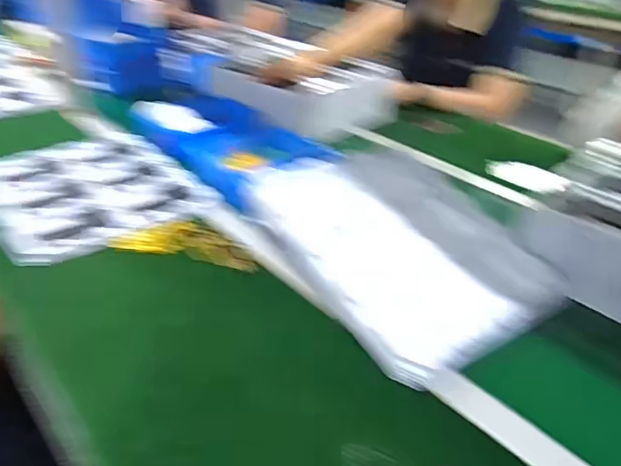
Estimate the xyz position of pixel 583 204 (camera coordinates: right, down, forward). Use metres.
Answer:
(0.371, -0.039, 0.689)

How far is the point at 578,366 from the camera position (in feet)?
2.101

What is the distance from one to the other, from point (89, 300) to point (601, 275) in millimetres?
686

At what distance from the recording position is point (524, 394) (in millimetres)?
700

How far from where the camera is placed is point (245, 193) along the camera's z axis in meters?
0.652

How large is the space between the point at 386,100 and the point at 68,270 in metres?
0.778

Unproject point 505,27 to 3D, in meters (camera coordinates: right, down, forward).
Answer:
(0.507, -0.536, 1.305)

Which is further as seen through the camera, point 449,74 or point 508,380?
point 449,74

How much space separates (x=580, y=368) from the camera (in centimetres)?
63.9

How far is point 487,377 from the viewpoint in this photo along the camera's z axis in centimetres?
73.6

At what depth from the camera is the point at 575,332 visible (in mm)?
642

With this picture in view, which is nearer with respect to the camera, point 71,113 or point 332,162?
point 332,162

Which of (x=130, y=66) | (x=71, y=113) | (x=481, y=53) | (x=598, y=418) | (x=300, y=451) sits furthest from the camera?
(x=481, y=53)

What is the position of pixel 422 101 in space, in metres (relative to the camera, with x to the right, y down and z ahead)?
(0.286, -0.338, 1.270)

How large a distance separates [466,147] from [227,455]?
2.922 feet

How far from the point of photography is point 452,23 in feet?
4.176

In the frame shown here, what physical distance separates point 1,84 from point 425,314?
1154mm

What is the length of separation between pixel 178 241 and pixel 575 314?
0.531 meters

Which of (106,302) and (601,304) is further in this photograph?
(106,302)

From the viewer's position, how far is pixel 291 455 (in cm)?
42.6

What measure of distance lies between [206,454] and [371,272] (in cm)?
30.0

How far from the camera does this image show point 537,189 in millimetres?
764

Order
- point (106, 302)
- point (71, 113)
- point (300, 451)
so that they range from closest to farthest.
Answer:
point (300, 451) < point (106, 302) < point (71, 113)
